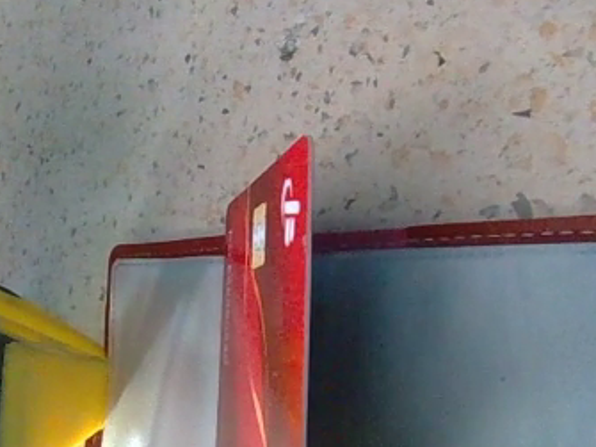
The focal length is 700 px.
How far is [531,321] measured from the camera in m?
0.10

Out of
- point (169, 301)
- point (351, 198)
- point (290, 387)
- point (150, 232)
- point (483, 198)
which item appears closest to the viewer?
point (290, 387)

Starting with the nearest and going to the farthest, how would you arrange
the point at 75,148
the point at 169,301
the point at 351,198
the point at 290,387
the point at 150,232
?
the point at 290,387, the point at 351,198, the point at 169,301, the point at 150,232, the point at 75,148

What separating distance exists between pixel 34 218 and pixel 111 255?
60 mm

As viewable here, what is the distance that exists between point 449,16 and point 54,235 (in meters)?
0.15

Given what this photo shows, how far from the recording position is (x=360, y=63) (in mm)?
144

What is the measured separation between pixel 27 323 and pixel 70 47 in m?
0.11

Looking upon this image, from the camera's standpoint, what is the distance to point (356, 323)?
4.91 inches

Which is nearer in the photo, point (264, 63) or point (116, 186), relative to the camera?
point (264, 63)

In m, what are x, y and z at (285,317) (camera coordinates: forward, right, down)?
(0.101, -0.002, 0.014)

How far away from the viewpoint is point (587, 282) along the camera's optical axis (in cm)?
9.7

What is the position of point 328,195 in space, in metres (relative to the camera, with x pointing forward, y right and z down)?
(0.143, 0.006, -0.006)

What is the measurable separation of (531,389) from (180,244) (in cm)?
9.8

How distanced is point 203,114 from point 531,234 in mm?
99

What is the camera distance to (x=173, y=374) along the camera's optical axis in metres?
0.15

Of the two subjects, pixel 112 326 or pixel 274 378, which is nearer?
pixel 274 378

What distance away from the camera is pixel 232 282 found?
138 millimetres

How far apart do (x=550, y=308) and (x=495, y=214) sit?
2.2 cm

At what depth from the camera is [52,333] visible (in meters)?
0.18

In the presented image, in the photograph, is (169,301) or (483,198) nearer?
(483,198)

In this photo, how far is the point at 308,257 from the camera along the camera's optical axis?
94 millimetres

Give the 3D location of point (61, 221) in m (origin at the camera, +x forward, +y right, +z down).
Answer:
(0.226, -0.077, 0.000)

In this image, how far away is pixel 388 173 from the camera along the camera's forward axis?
133 mm
